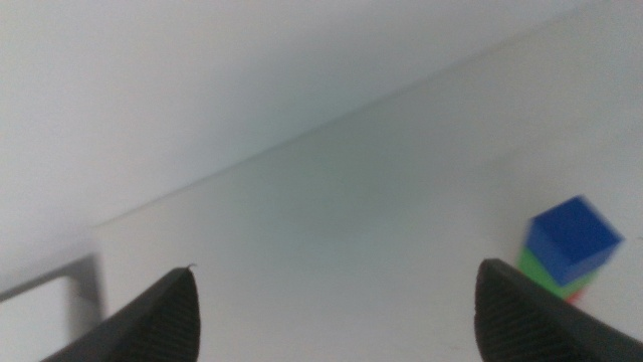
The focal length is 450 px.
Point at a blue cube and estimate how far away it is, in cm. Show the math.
Pixel: (572, 239)
Endpoints: (547, 210), (596, 268)
Apparent span = √((596 − 547)² + (268 − 210)²) = 76 px
Real span ≈ 6.6 cm
Depth = focal length × real span ÷ apparent span = 450 × 6.6 ÷ 76 = 39.1 cm
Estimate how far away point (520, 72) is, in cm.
64.8
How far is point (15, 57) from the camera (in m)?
0.44
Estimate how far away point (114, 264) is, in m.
0.64
